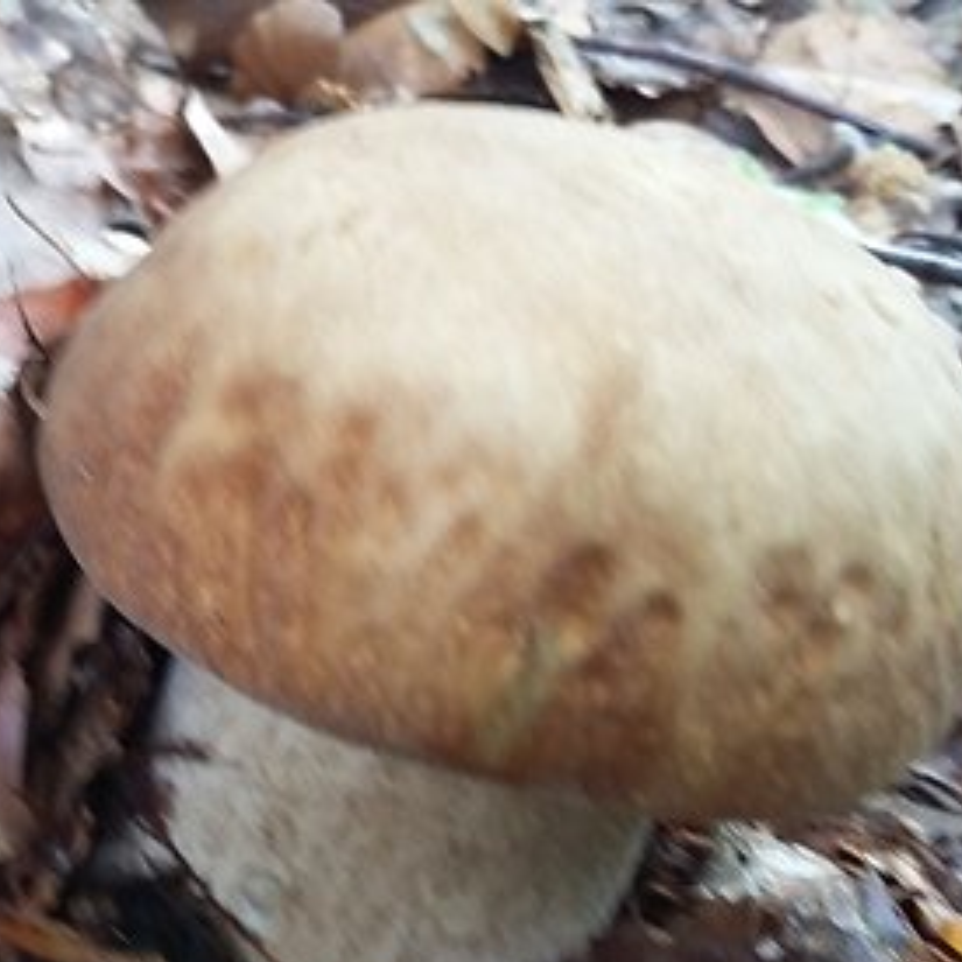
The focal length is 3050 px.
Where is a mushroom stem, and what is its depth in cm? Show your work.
Pixel: (386, 865)
Edges: (159, 767), (578, 949)
Apparent span = √((578 - 159)² + (949 - 767)²) = 457 px
Physical span ≈ 4.9 cm
Depth = focal length × physical span / apparent span = 3050 × 4.9 / 457 = 32.7 cm
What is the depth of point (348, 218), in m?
0.289
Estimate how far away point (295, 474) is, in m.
0.276
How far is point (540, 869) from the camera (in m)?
0.322
